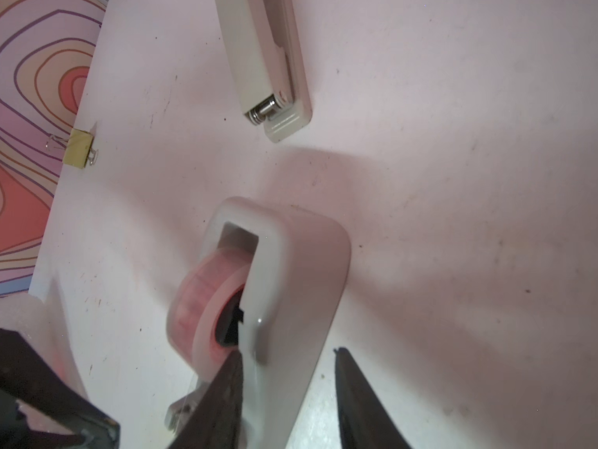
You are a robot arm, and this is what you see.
The in-plane displacement between the gripper axis and the tape roll located at (210,285) amounts to 35mm to the left and 14mm up.
Projected onto the approach axis, the distance from the fingertips to the tape roll located at (210,285) comes to 23mm.
